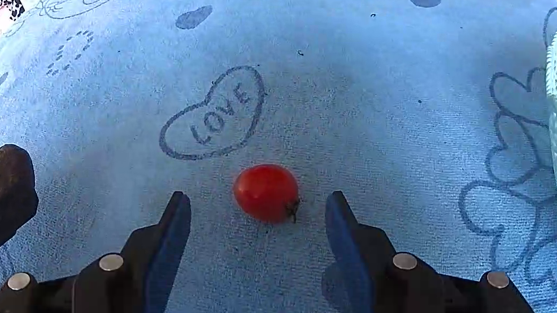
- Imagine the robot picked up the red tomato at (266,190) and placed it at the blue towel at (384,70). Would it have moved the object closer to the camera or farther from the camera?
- Farther
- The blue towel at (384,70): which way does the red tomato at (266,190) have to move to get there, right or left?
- Right
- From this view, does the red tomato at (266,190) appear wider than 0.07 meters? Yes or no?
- No
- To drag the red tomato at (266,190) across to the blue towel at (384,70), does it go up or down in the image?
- Up
